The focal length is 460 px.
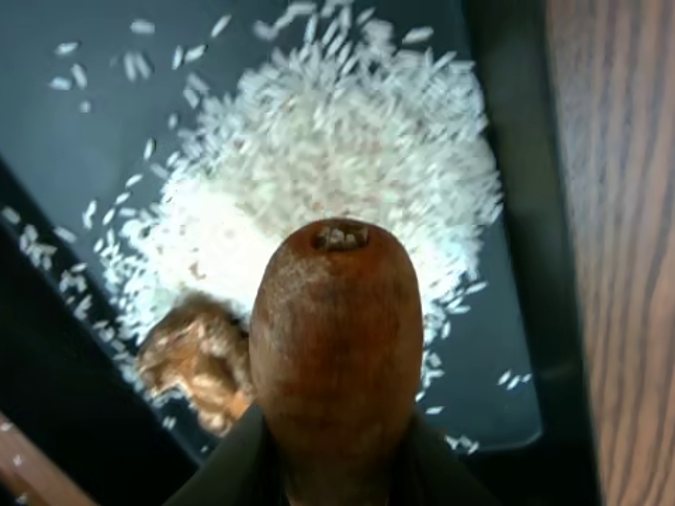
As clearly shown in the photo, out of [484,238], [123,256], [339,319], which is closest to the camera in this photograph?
[339,319]

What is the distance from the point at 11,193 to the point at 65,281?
1.48 inches

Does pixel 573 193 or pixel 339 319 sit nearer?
pixel 339 319

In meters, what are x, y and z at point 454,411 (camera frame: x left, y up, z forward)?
(-0.047, -0.063, 0.182)

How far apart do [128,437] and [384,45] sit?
191 mm

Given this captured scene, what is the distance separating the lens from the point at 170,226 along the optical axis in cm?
15.2

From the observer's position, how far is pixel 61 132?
141mm

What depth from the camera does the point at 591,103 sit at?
0.388 ft

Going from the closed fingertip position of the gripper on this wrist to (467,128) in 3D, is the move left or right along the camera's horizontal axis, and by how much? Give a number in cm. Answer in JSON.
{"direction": "right", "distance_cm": 3.6}

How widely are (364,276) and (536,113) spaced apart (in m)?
0.08

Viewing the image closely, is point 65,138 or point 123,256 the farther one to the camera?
point 123,256

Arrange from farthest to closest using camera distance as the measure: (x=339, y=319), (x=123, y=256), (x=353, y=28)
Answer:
(x=123, y=256), (x=353, y=28), (x=339, y=319)

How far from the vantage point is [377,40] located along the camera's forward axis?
0.372 ft

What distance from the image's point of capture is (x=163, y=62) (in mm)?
125

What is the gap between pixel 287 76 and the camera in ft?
0.40

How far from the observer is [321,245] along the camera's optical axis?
0.233 ft

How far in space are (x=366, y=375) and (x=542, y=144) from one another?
88 millimetres

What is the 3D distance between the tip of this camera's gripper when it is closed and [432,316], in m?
0.07

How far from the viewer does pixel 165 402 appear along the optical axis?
0.21 m

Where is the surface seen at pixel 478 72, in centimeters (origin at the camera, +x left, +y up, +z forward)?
(-3.6, 4.6, 11.6)

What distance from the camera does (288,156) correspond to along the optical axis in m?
0.13

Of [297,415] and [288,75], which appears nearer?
[297,415]

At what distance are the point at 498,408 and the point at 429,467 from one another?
0.13 metres

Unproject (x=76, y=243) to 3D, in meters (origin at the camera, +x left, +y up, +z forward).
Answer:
(0.094, 0.003, 0.164)

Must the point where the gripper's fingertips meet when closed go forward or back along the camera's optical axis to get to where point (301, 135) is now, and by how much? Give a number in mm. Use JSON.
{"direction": "forward", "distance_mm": 33}

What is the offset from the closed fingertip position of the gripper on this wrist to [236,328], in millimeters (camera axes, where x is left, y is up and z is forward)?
(35, 6, 71)

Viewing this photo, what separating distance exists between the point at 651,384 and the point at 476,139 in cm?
11.8
